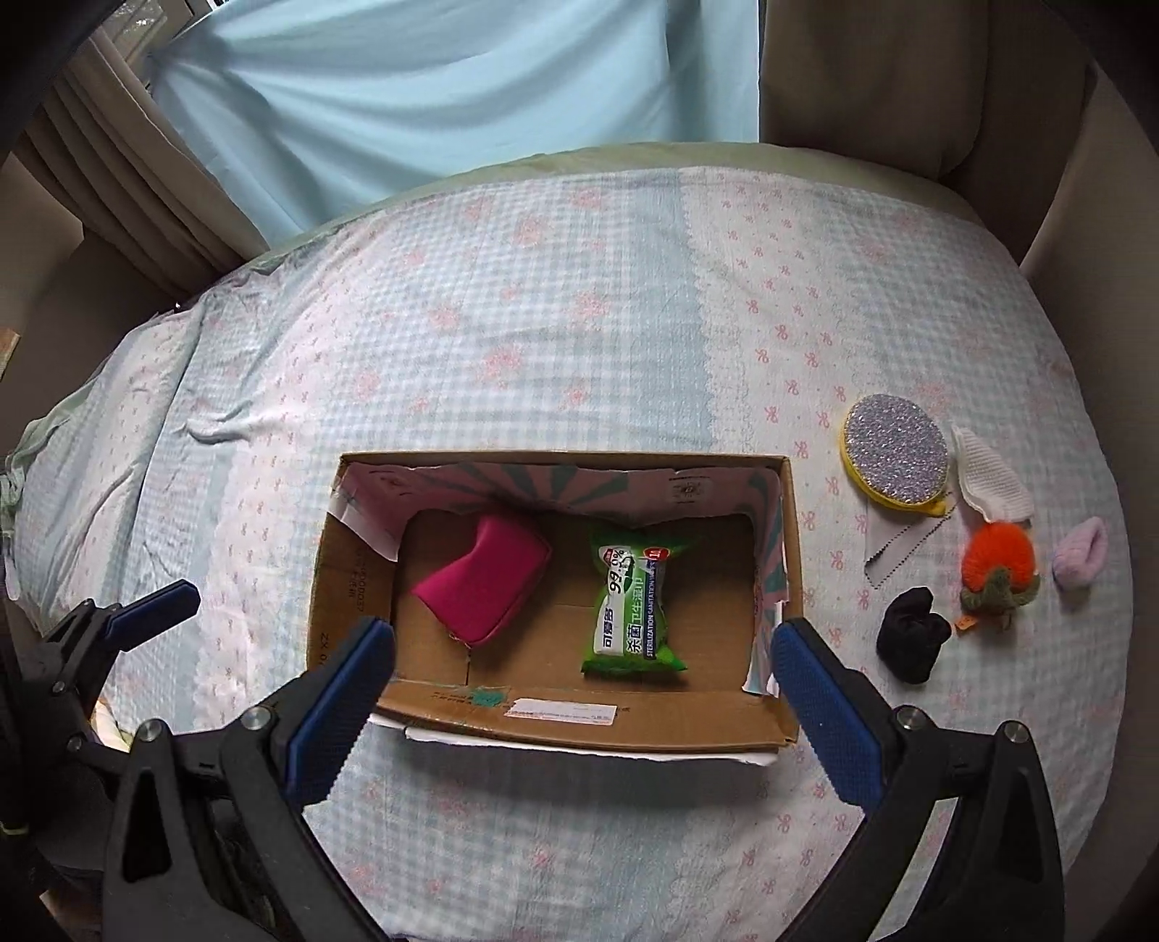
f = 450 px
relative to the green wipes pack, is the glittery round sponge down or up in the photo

up

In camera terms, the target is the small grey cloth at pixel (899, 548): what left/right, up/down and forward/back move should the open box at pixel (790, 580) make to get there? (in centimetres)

right by 14.0, up by 0.4, forward by 6.6

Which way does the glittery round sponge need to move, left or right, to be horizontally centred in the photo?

left

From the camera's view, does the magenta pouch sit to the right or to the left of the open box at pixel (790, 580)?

left

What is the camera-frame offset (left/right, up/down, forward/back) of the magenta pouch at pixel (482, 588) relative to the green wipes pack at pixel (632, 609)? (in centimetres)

left by 10.2, up by 0.9, forward by 2.1

